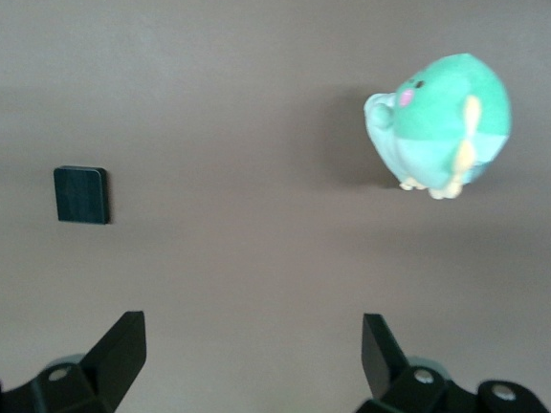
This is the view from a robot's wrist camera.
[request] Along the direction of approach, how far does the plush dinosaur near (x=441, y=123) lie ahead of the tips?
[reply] 173 mm
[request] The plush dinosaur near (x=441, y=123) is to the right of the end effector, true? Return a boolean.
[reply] true
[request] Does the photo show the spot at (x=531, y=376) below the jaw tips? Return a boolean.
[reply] true
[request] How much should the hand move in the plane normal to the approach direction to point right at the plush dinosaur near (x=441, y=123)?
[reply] right 153 mm; up 97 mm
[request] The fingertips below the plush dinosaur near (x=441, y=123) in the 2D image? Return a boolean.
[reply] true
